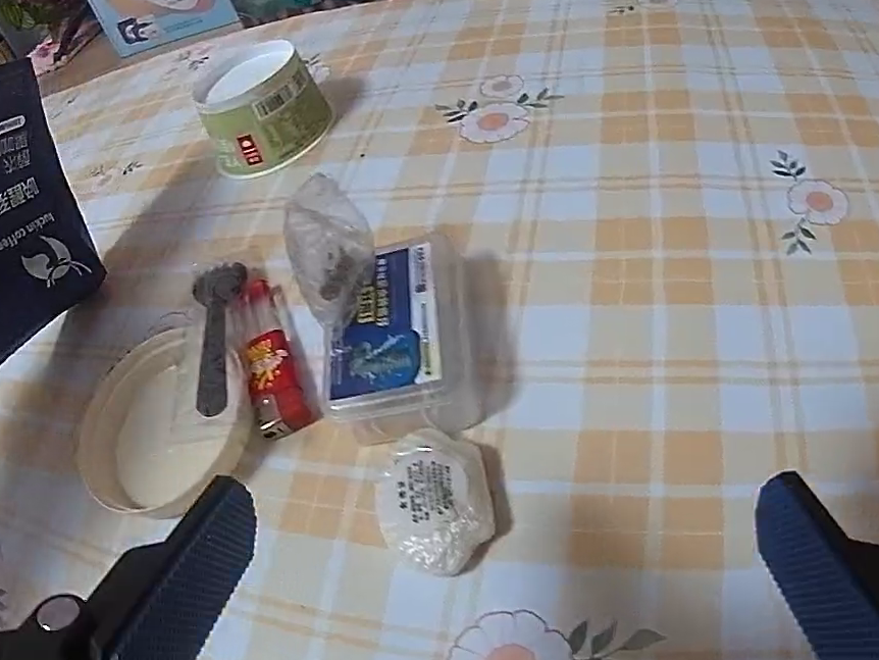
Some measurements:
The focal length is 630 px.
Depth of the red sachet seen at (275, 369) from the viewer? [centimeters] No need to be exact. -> 24
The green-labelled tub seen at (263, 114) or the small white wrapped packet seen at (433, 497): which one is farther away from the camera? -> green-labelled tub
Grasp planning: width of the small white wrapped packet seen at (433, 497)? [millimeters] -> 36
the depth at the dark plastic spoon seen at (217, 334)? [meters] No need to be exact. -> 0.25
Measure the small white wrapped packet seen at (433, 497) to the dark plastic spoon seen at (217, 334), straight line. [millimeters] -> 124
